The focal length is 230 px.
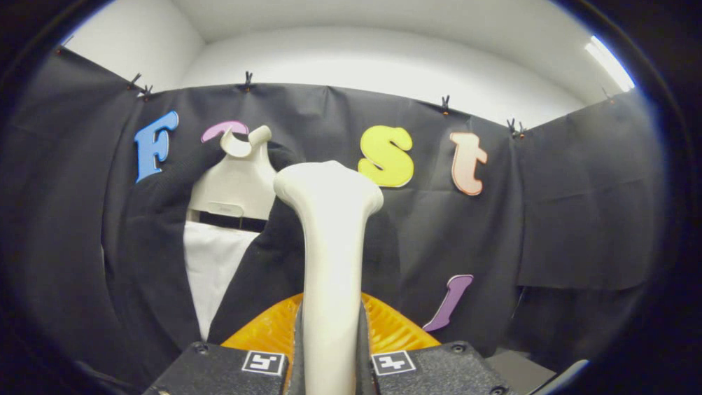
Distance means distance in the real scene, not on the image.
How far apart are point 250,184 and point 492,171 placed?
0.896 metres

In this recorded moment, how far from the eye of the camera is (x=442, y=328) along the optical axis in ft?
2.316

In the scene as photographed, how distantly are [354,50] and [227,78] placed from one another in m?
0.773

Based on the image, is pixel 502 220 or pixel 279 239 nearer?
pixel 279 239

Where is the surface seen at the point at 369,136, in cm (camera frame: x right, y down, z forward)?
(6.4, -23.9, 75.5)

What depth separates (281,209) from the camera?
8.94 inches

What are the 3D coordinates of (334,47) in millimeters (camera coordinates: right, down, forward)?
(-74, -989, 1047)

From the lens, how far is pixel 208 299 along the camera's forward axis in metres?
0.194

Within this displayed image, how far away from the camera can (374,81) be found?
892mm

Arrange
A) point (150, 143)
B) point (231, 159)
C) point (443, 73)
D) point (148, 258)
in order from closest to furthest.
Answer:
point (148, 258) < point (231, 159) < point (150, 143) < point (443, 73)

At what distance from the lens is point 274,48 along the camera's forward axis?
1063mm

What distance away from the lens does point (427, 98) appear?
0.883 meters

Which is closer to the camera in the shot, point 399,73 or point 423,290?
point 423,290

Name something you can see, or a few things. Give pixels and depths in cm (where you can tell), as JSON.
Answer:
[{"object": "pale hanger", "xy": [237, 182]}, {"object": "dark jacket", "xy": [157, 256], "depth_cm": 18.1}, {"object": "garment steamer", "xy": [332, 270]}, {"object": "white shirt", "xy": [211, 274], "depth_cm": 20.4}]

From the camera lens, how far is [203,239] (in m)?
0.213

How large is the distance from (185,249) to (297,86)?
81.8 cm

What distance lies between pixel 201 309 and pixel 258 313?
0.266 feet

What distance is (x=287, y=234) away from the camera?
0.715 feet
